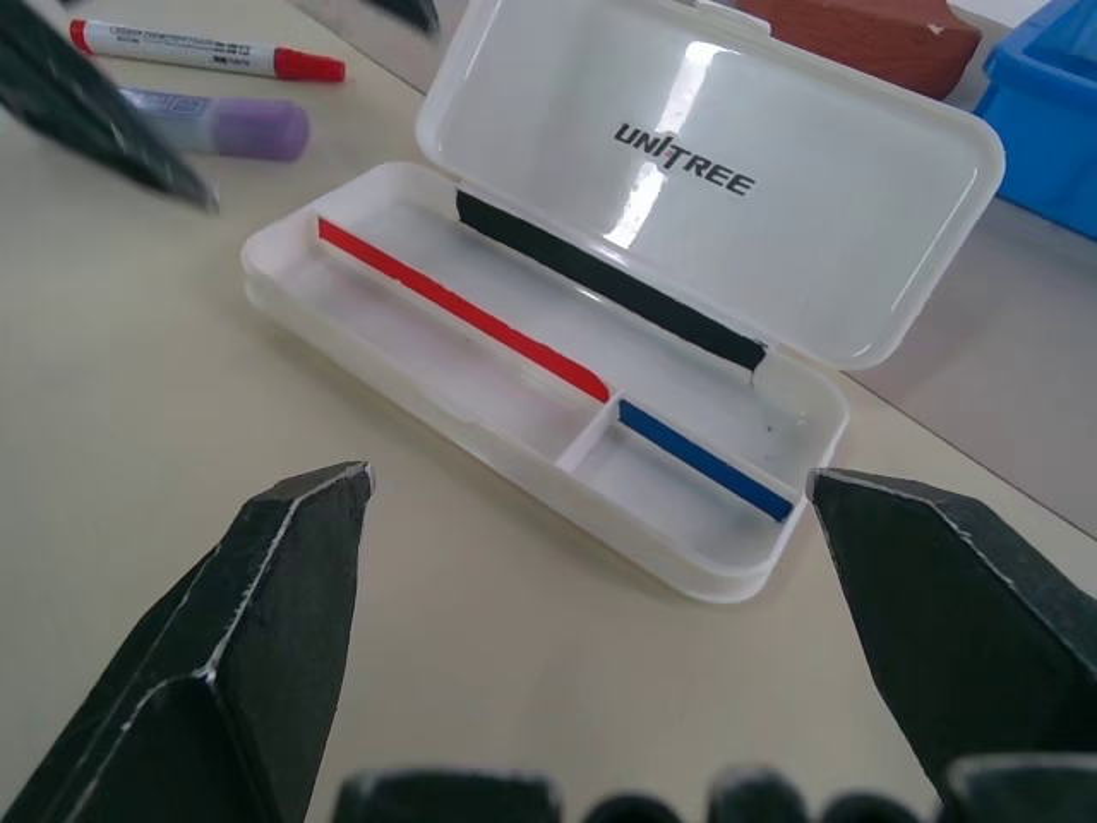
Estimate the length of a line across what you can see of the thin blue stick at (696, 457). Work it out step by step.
Physical span ≈ 5.9 cm
Opposite edges: (619, 409), (786, 513)
Apparent span = √((786 − 619)² + (513 − 409)²) = 197 px
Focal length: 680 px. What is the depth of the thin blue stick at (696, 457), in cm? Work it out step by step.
Depth = focal length × physical span ÷ apparent span = 680 × 5.9 ÷ 197 = 20.4 cm
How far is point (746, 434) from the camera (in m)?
0.222
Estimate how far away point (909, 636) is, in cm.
7.7
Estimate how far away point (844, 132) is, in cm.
22.0
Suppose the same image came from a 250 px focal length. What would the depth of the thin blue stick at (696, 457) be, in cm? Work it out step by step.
Depth = focal length × physical span ÷ apparent span = 250 × 5.9 ÷ 197 = 7.5 cm
